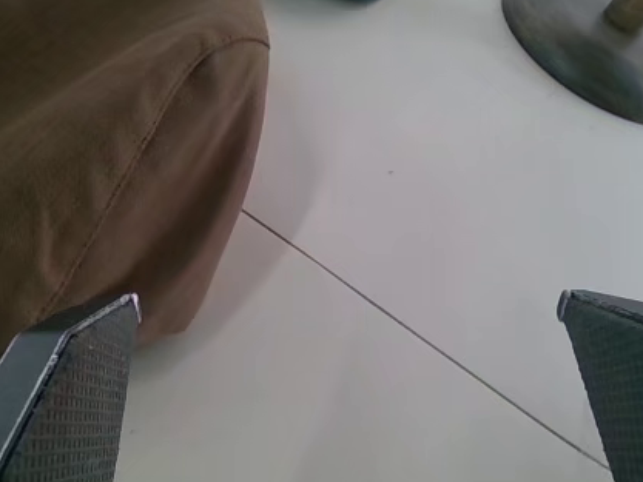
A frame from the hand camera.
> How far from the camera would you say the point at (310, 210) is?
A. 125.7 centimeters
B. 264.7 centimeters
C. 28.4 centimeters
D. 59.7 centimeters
C
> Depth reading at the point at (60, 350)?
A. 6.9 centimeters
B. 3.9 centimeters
A
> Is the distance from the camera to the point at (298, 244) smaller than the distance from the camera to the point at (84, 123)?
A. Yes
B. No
B
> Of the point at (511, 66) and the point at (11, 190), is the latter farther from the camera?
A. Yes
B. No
B
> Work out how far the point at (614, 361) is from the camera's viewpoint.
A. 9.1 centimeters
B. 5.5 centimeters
A
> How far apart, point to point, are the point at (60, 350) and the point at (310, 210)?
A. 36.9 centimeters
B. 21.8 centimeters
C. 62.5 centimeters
B
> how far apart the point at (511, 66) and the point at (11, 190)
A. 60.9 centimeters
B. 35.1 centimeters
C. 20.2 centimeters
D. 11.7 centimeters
B
